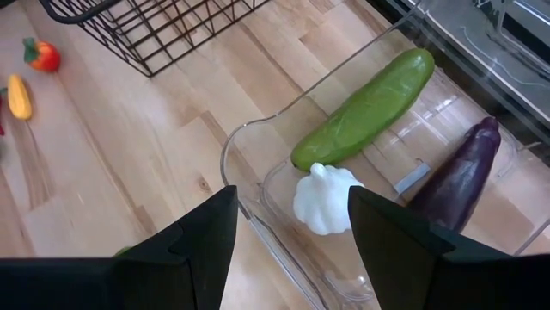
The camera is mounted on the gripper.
<question>Does reaching the green cucumber @ (365, 108) mean moving the hand left or right?</question>
<answer>Right</answer>
<question>Does reaching the purple eggplant @ (455, 168) mean moving the hand left or right?</question>
<answer>Right</answer>
<question>Does reaching the white garlic @ (325, 198) mean moving the hand left or right?</question>
<answer>Right</answer>
<question>Would moving the gripper 20cm in its pointing direction leave it still before the purple eggplant @ (455, 168)? True or false?</question>
<answer>False</answer>
